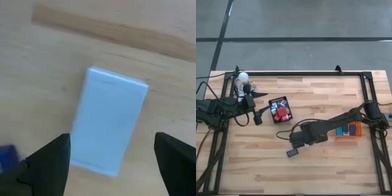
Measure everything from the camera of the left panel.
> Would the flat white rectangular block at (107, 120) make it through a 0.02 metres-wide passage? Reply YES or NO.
NO
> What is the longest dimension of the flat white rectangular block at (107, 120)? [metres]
0.066
